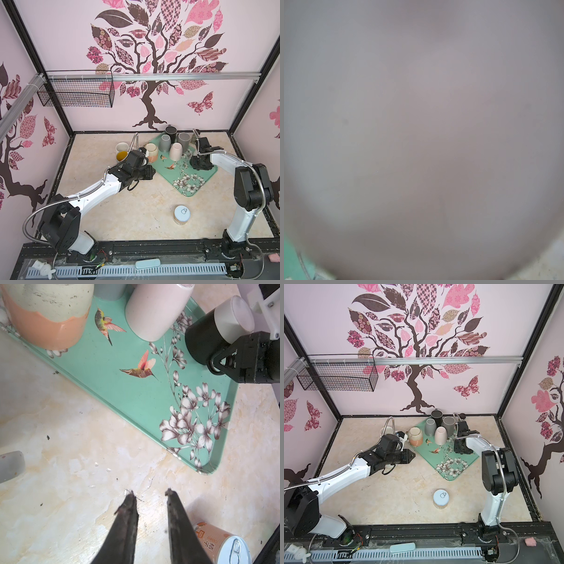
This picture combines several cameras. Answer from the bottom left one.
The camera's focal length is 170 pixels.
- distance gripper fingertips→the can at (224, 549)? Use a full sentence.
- The can at (224, 549) lies roughly 0.217 meters from the fingertips.
